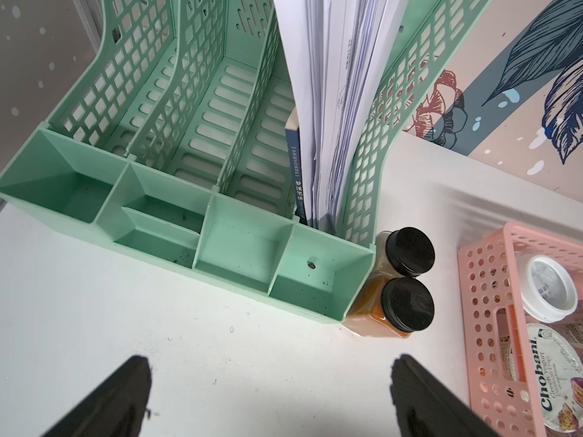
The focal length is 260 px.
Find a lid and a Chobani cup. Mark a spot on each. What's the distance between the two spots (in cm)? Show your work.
Lid: at (407, 303), depth: about 22.4 cm
Chobani cup: at (558, 368), depth: about 28.3 cm
Offset across the image: about 21.1 cm
Depth offset = 28.3 - 22.4 = 5.9 cm
Total distance = sqrt(offset across the image^2 + depth offset^2) = sqrt(21.1^2 + 5.9^2) = 21.9 cm
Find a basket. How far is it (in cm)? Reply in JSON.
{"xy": [136, 173], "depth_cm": 25.1}
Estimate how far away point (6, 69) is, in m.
0.310
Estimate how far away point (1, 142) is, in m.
0.329
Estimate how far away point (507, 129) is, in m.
0.417
